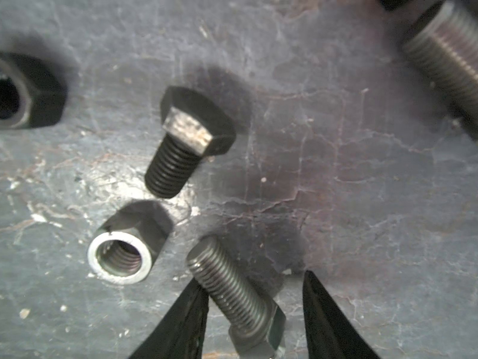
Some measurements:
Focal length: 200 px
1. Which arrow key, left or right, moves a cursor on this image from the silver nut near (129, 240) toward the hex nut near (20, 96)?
left
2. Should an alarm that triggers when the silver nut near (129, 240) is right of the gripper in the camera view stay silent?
yes
